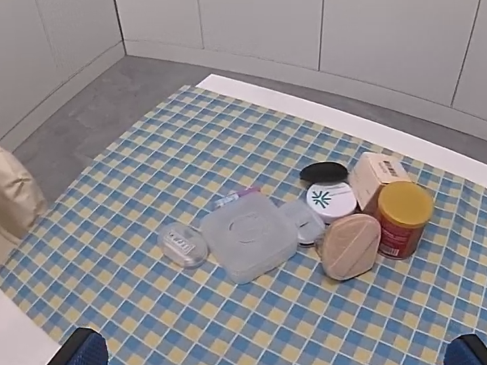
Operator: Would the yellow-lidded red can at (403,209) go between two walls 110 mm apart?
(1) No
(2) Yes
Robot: 2
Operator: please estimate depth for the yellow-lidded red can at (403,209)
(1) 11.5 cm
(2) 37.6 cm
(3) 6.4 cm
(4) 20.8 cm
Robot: 2
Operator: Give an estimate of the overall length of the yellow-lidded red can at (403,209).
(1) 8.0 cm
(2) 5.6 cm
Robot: 1
